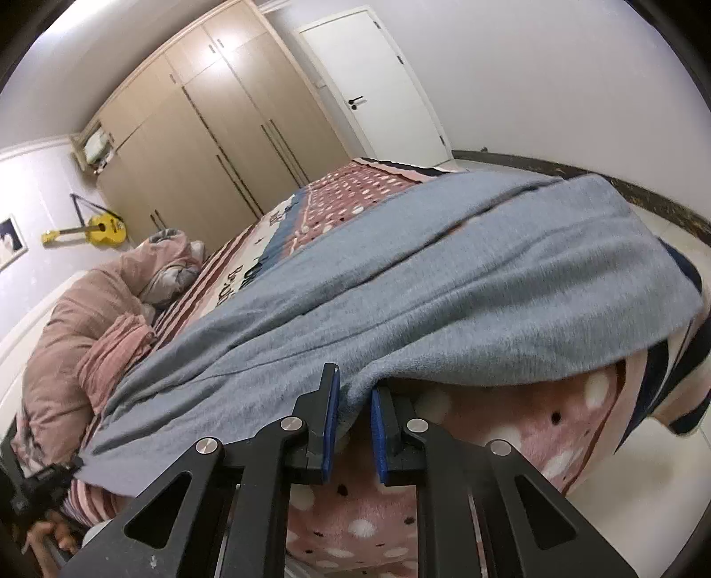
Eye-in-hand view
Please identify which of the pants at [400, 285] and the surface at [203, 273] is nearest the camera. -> The pants at [400, 285]
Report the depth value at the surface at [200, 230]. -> Roughly 208.7 centimetres
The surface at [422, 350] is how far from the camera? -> Roughly 12.2 centimetres
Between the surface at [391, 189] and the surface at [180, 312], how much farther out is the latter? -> Roughly 24.9 centimetres
